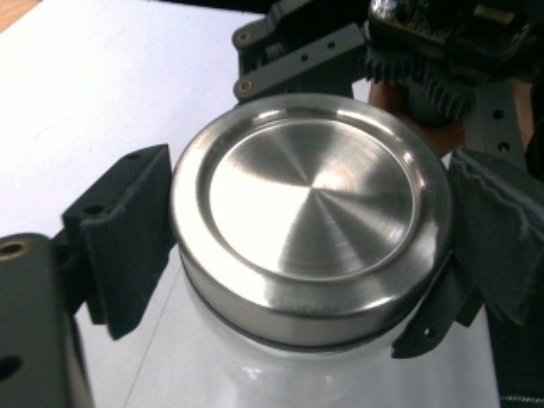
Depth of pixel (x=133, y=301) from the viewer? In metres, please. Roughly is fine. Digits only.
Answer:
0.08
If you measured straight from pixel (x=196, y=276) to pixel (x=318, y=135) with a ruler, what would you get? In metres, please. Roughly is fine. Digits only.
Answer:
0.05
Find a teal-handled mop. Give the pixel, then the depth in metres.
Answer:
not in view
